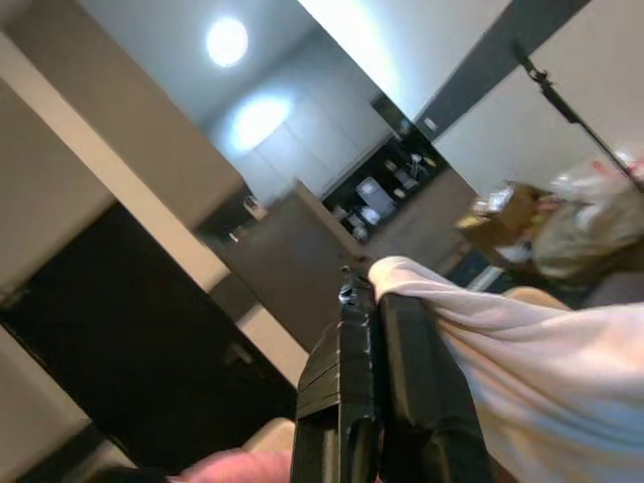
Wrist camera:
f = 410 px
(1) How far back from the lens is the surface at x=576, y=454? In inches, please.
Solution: 3.7 inches.
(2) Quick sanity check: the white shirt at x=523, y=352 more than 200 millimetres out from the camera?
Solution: No.
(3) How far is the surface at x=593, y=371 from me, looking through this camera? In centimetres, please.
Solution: 8.1 centimetres.
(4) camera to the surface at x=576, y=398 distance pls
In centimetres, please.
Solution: 8.2 centimetres.
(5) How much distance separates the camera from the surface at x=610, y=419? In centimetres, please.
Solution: 8.5 centimetres.
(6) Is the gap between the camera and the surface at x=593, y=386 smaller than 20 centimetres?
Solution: Yes.
